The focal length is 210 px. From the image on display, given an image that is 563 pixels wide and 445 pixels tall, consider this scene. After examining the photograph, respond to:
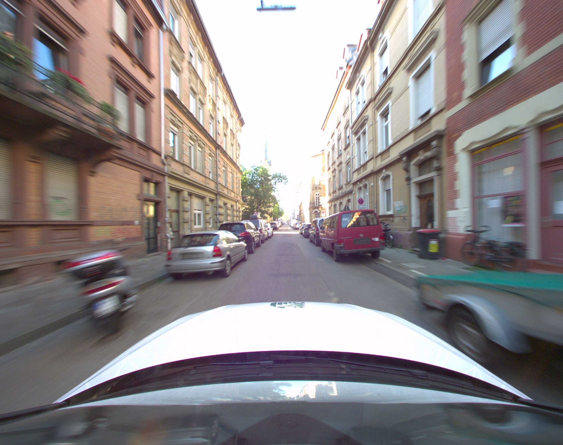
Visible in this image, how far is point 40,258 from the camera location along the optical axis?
17.6ft

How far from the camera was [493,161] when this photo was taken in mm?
6348

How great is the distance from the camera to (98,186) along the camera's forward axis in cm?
715

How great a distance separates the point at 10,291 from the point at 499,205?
12.4 m

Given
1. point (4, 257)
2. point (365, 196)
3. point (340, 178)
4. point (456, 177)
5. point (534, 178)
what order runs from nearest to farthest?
point (4, 257) → point (534, 178) → point (456, 177) → point (365, 196) → point (340, 178)

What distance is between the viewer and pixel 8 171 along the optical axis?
499 cm

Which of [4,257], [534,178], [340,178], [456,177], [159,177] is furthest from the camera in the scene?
[340,178]

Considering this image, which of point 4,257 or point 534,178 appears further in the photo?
point 534,178

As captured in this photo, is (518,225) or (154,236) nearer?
(518,225)

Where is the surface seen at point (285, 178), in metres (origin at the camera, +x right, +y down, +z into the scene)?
(0.80, -8.26, 40.98)

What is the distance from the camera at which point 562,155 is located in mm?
4500

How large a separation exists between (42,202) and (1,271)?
170 cm

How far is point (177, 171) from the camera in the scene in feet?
40.2

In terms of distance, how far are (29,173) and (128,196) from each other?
129 inches

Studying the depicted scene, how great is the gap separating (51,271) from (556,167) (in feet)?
40.7

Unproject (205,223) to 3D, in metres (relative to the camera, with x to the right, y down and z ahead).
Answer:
(-5.96, 0.09, 16.75)

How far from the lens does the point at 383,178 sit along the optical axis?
41.5ft

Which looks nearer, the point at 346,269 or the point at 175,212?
the point at 346,269

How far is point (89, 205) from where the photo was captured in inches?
266

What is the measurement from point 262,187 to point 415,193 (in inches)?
1489

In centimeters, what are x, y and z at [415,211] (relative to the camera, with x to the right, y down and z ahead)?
(607, -49, 953)

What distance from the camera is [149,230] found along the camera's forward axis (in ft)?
32.9

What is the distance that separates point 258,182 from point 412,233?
120 feet
